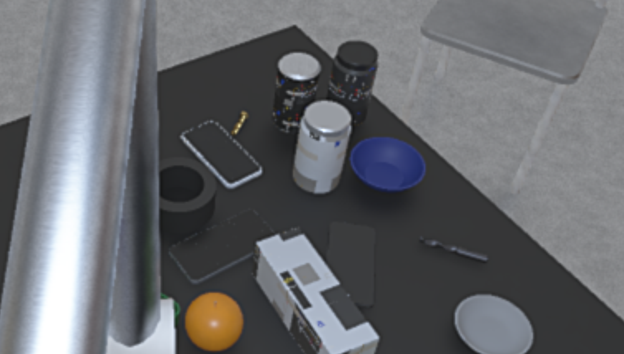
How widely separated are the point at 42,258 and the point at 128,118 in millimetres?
104

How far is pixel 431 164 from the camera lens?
4.354 feet

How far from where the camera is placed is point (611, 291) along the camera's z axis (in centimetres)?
234.9

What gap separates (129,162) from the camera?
62.7 cm

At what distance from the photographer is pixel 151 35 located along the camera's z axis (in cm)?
57.4

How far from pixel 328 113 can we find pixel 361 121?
192mm

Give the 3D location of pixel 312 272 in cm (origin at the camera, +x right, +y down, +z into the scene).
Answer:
(-0.2, 12.4, 105.8)

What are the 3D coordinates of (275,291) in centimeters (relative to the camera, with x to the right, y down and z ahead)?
(-5.0, 15.3, 107.0)

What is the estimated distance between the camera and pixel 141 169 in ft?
2.092

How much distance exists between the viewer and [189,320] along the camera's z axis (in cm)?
99.9

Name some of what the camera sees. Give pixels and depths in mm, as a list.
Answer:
- box (313, 306): 1020 mm
- bowl (494, 326): 1118 mm
- phone (220, 247): 1140 mm

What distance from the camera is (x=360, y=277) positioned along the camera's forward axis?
1.139 m

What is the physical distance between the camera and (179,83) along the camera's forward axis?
1392 millimetres
